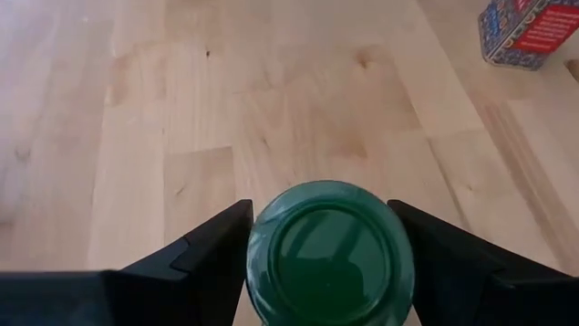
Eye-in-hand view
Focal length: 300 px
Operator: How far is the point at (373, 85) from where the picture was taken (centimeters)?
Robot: 23.6 cm
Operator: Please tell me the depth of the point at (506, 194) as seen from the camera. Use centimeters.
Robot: 19.5 cm
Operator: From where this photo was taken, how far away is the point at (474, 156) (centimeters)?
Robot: 20.7 cm
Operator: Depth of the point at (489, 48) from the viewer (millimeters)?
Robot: 244 mm
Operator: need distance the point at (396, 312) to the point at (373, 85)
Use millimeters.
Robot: 196 mm
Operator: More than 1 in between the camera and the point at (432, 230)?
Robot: yes
